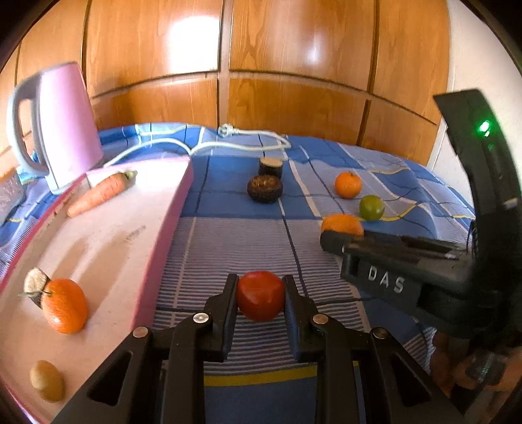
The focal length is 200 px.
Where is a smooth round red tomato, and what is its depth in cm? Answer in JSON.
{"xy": [260, 300], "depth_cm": 10.1}
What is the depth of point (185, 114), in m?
0.405
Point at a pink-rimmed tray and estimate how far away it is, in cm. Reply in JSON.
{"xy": [170, 225], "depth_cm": 15.9}
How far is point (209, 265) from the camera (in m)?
0.156
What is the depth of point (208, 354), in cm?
6.4
